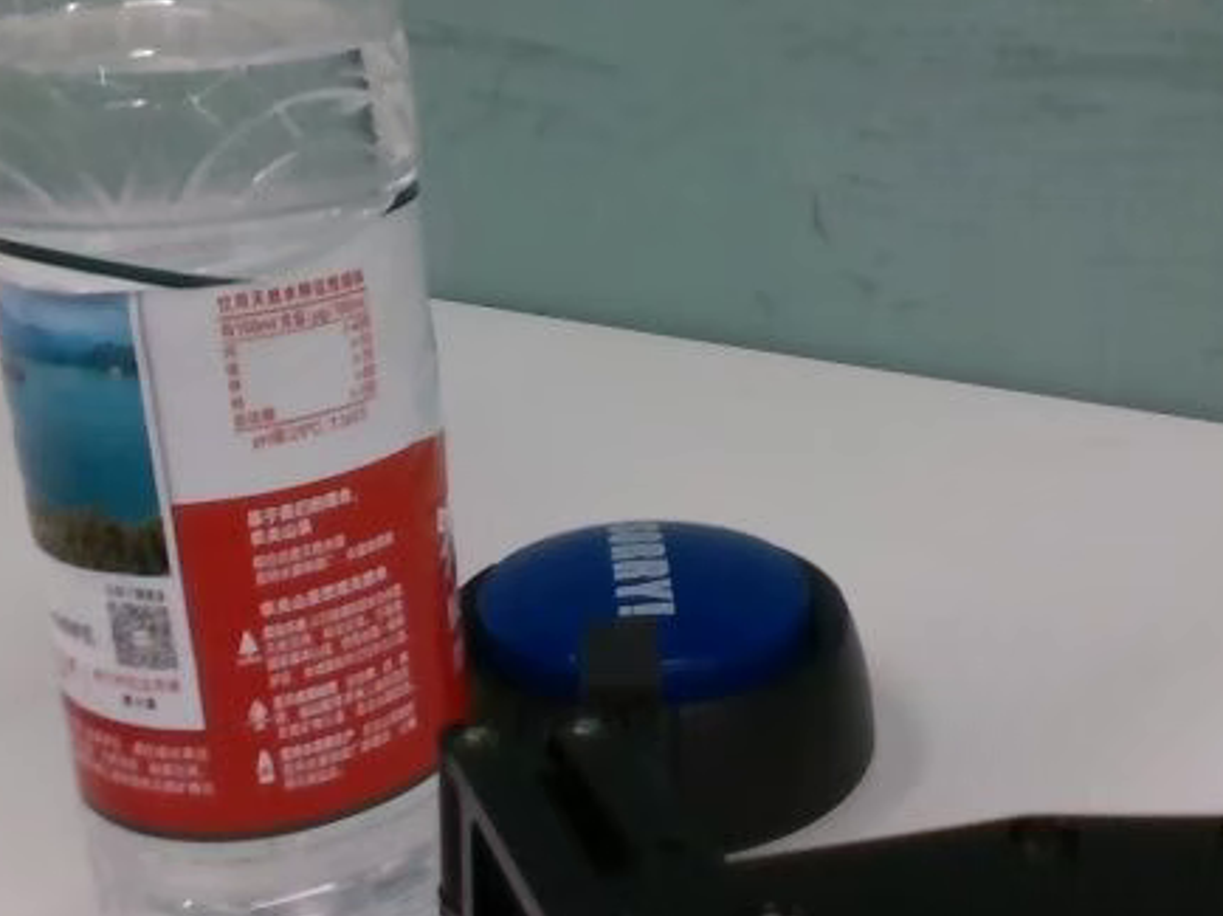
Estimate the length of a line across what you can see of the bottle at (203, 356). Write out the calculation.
Actual size ≈ 6.1 cm
Edges: (3, 376), (429, 334)
Size in pixels = √((429 − 3)² + (376 − 334)²) = 428 px
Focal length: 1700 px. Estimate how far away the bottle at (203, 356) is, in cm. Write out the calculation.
Distance = focal length × actual size / size in pixels = 1700 × 6.1 / 428 = 24.2 cm
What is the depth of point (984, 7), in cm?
49.8
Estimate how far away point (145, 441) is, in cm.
23.3
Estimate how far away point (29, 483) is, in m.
0.252
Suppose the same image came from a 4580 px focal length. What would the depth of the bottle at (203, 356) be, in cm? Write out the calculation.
Distance = focal length × actual size / size in pixels = 4580 × 6.1 / 428 = 65.3 cm
